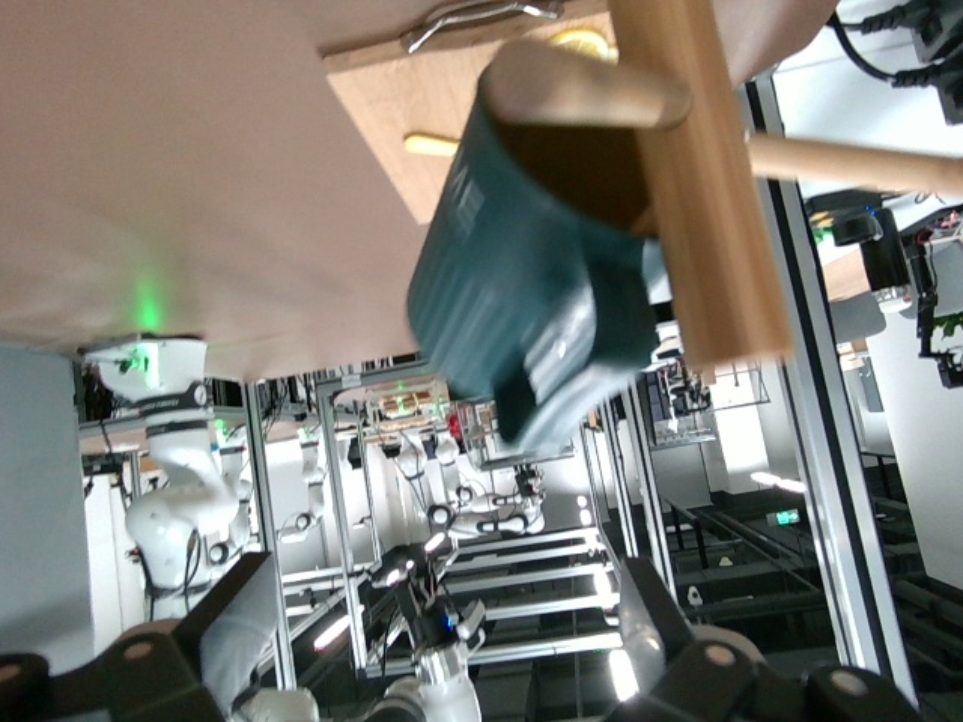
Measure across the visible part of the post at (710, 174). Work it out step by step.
Physical size ≈ 2.3 cm
Opposite edges: (649, 188), (750, 166)
Size in the image = √((750 − 649)² + (188 − 166)²) = 103 px
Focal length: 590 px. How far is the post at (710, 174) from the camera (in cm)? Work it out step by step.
Distance from the camera = focal length × physical size / size in the image = 590 × 2.3 / 103 = 13.2 cm
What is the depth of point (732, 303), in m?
0.129
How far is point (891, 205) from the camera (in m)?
1.111
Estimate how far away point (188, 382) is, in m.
1.149
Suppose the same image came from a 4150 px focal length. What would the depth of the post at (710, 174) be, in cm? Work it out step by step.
Distance from the camera = focal length × physical size / size in the image = 4150 × 2.3 / 103 = 92.7 cm
